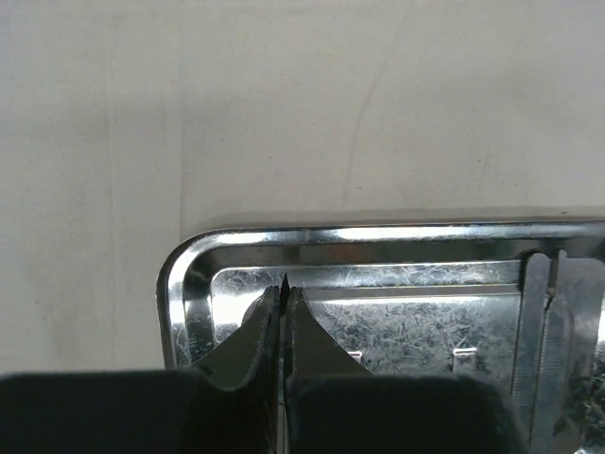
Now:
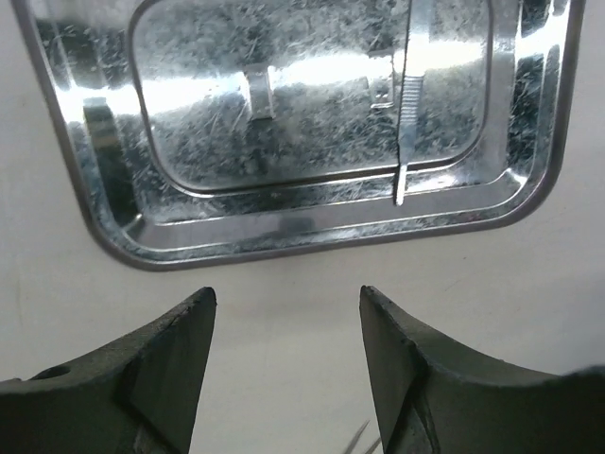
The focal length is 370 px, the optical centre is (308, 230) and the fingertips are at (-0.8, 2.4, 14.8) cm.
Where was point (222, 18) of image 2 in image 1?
[327, 317]
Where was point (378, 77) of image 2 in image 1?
[462, 368]
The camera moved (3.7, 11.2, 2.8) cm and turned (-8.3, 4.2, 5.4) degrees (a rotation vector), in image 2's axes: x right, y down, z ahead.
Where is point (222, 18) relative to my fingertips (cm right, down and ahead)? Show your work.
Same point in image 1: (327, 317)
Lens distortion: small
With the camera's turn undone = (327, 317) rotated by (8.3, -4.2, -5.4) degrees = (305, 261)
Disparity in y = 261 - 18 = 243 px
Pixels from centre = 261 - 230 = 31 px
Depth = (focal length * move down - pixels from centre * move ahead) / disparity = (370 * 11.2 - 31 * 2.8) / 243 = (4144 - 86.8) / 243 = 4057.2 / 243 = 16.7 cm
Right of the camera = (x - centre x) * depth / focal length = (222 - 308) * 16.7 / 370 = -3.9 cm
Down from the camera = (y - centre y) * depth / focal length = (18 - 230) * 16.7 / 370 = -9.6 cm
Offset = (right, down, depth) - fingertips = (-3.9, -9.6, 16.7) - (-0.8, 2.4, 14.8) = (-3.1, -12.0, 1.9) cm
Between the fingers? no
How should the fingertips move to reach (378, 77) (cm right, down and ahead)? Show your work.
Same point in image 1: (462, 368)
Lens distortion: small
With the camera's turn undone = (462, 368) rotated by (8.3, -4.2, -5.4) degrees = (435, 294)
Disparity in y = 294 - 77 = 217 px
Pixels from centre = 294 - 230 = 64 px
Depth = (focal length * move down - pixels from centre * move ahead) / disparity = (370 * 11.2 - 64 * 2.8) / 217 = (4144 - 179.2) / 217 = 3964.8 / 217 = 18.3 cm
Right of the camera = (x - centre x) * depth / focal length = (378 - 308) * 18.3 / 370 = 3.5 cm
Down from the camera = (y - centre y) * depth / focal length = (77 - 230) * 18.3 / 370 = -7.6 cm
Offset = (right, down, depth) - fingertips = (3.5, -7.6, 18.3) - (-0.8, 2.4, 14.8) = (4.3, -10.0, 3.5) cm
Between the fingers? no
